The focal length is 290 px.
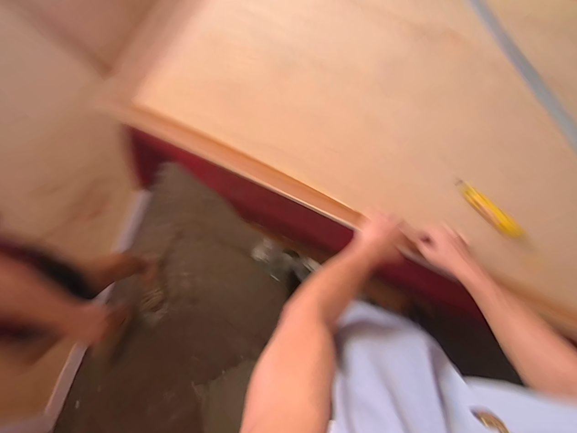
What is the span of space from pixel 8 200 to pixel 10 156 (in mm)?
171

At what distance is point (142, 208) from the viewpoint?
4.550 feet

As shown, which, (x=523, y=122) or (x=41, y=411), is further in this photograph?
(x=41, y=411)

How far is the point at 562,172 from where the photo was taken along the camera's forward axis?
63.2 centimetres

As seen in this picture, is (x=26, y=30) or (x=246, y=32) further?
(x=26, y=30)

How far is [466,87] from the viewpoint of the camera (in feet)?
2.281

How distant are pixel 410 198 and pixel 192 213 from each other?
108.7cm

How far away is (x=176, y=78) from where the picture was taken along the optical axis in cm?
77.8

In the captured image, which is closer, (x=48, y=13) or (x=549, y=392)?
(x=549, y=392)

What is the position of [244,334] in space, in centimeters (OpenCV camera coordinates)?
(-21.0, 56.0, 138.1)

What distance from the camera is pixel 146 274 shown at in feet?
4.571

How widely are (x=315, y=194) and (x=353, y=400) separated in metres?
0.480

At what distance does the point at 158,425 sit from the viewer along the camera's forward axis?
1.305 meters

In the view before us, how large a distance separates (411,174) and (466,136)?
0.149 meters

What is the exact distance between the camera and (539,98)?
68.9 centimetres

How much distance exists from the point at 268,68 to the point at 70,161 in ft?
3.437

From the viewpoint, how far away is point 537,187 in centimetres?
63.4

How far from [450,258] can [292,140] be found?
16.88 inches

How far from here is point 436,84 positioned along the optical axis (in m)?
0.720

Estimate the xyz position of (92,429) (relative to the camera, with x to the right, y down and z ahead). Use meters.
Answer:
(-0.866, 0.938, 1.280)

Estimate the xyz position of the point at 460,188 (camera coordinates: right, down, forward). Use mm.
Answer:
(390, -63, 657)

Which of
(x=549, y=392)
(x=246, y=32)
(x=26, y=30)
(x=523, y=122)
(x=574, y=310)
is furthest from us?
(x=26, y=30)

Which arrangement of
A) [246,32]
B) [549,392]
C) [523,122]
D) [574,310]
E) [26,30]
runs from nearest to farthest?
[549,392], [574,310], [523,122], [246,32], [26,30]
